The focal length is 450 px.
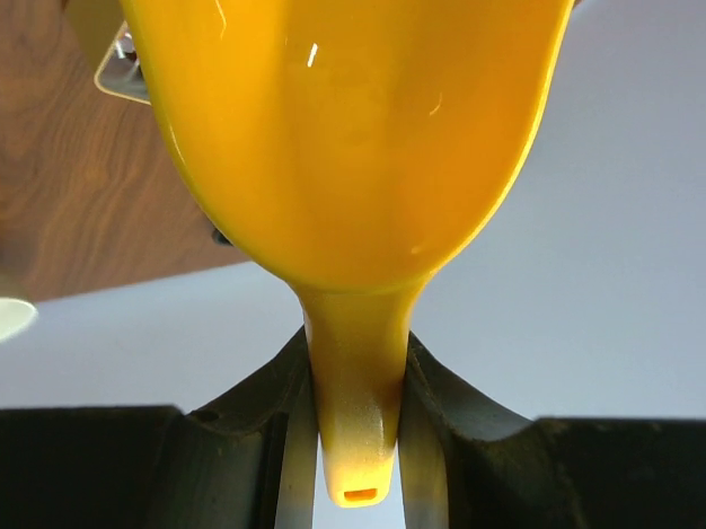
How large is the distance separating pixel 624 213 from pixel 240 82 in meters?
0.585

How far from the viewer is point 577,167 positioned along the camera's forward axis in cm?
56.4

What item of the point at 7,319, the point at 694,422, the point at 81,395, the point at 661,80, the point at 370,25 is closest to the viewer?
the point at 694,422

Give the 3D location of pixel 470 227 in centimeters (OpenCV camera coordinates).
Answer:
(2.2, -0.7, 8.4)

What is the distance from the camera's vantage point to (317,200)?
0.263 ft

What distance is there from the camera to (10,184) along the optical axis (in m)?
0.354

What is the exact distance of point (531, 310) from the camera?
628mm

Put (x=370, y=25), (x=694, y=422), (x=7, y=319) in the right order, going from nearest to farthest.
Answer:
(x=694, y=422) → (x=370, y=25) → (x=7, y=319)

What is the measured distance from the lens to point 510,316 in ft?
2.132

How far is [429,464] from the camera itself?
69 mm

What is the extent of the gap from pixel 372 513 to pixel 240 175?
79.2 centimetres

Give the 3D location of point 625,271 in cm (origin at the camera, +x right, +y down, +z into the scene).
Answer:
(34.0, 0.8, 54.3)

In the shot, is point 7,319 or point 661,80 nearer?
point 7,319

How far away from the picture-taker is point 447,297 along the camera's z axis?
71.7 centimetres

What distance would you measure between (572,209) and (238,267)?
22.65 inches

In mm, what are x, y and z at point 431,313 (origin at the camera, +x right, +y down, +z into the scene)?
(132, 81, 742)

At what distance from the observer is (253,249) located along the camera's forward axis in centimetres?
8.4

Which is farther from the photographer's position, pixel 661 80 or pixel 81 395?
pixel 81 395

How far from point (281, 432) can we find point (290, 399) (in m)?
0.010

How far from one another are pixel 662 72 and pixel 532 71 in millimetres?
562

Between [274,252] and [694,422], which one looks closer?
[694,422]

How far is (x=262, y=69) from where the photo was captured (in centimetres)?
7.0
